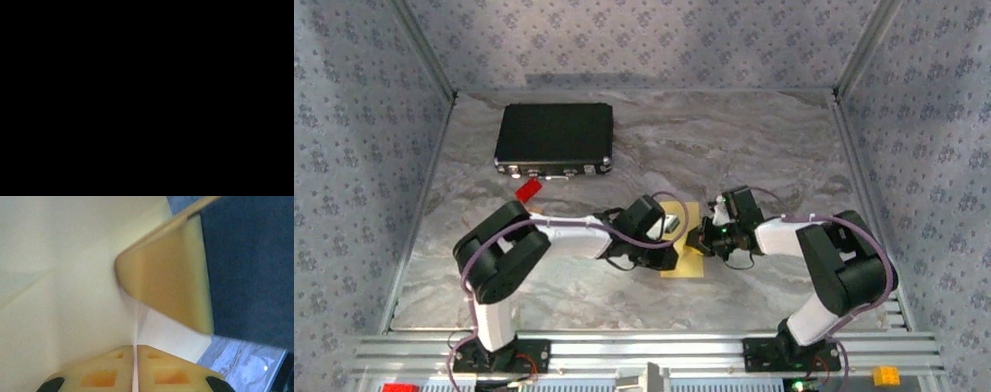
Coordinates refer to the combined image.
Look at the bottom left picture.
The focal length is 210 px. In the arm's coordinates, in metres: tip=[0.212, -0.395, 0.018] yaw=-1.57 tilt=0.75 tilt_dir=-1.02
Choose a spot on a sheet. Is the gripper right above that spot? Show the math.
Sheet: pixel (55, 230)
Spot straight below the gripper: (130, 354)
Error right in the image ≈ -0.032 m
Error up in the image ≈ 0.053 m
Image right, in the arm's axes = (cos(yaw), sin(yaw)) = (cos(-1.57), sin(-1.57)) = (0.001, -1.000)
Image up, in the arm's axes = (-sin(yaw), cos(yaw)) = (1.000, 0.001)
Move = error right × image right + error up × image up = -0.032 × (0.001, -1.000) + 0.053 × (1.000, 0.001) = (0.053, 0.032) m
Goal = tip + move = (0.212, -0.395) + (0.053, 0.032) = (0.265, -0.363) m
Distance to move = √(0.053² + 0.032²) = 0.062 m
Lined up (within 0.02 m)? 0.062 ≥ 0.02, so no
